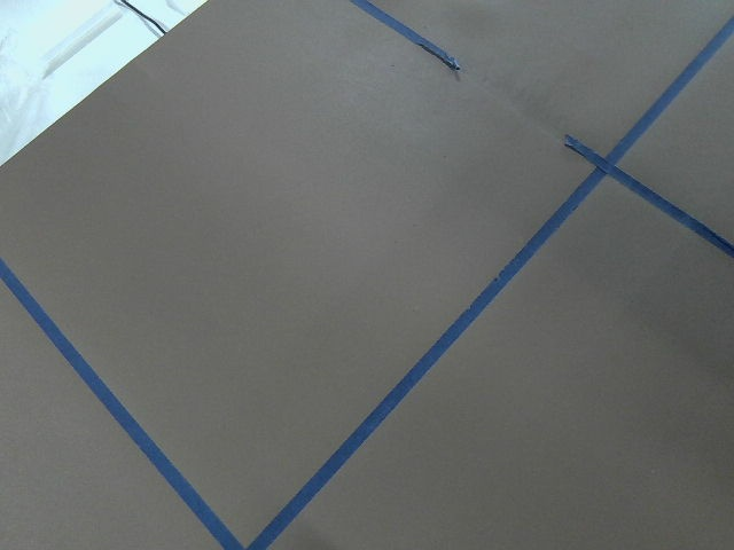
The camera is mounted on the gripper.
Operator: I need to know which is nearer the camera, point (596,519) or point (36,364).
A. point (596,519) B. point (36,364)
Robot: A
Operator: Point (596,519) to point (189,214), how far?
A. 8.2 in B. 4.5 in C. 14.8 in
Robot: C
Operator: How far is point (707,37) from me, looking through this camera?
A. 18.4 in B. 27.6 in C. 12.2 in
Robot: A
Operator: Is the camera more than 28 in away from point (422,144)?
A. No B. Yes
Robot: A
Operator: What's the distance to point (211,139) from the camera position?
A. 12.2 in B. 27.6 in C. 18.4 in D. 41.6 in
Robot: C
